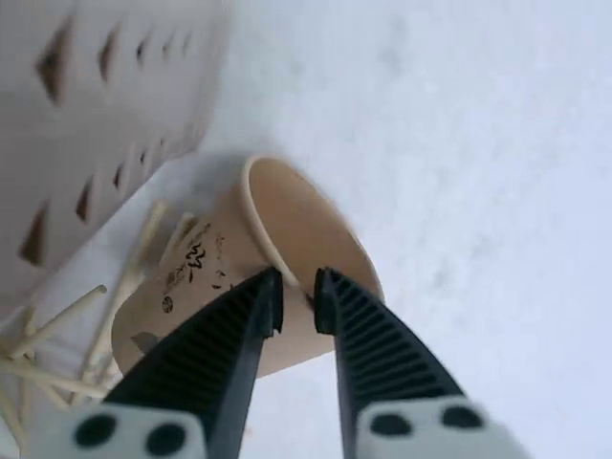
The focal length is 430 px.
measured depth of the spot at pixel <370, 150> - 7 inches
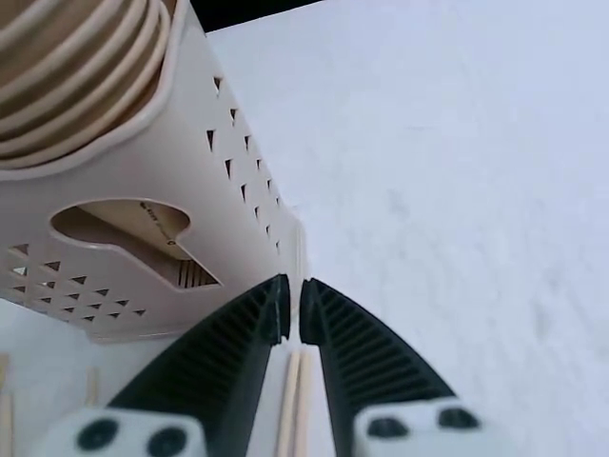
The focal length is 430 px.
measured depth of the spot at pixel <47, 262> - 7 inches
